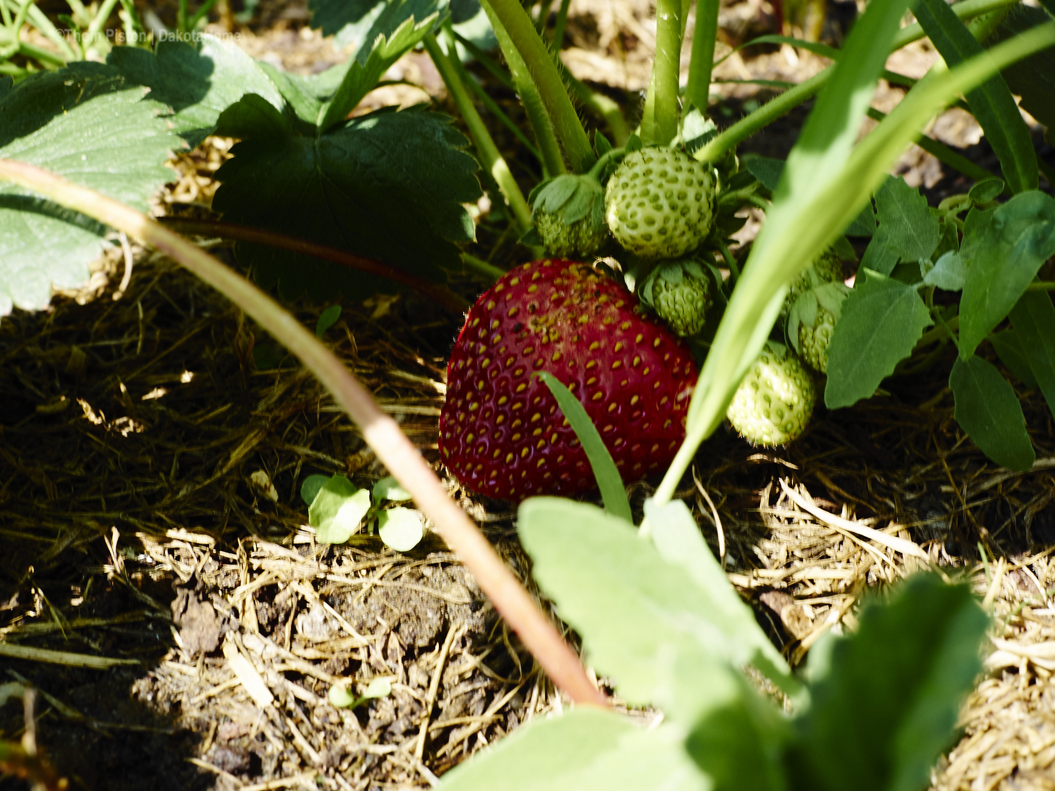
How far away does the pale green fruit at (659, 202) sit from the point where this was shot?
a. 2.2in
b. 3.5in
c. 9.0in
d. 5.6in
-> d
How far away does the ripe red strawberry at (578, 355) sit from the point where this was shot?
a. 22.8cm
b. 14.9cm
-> b
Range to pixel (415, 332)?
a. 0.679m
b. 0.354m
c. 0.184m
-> c
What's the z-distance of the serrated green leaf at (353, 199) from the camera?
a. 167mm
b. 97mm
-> a
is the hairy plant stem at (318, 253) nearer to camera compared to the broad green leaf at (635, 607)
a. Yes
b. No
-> b
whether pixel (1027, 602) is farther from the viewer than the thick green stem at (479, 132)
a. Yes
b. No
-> b
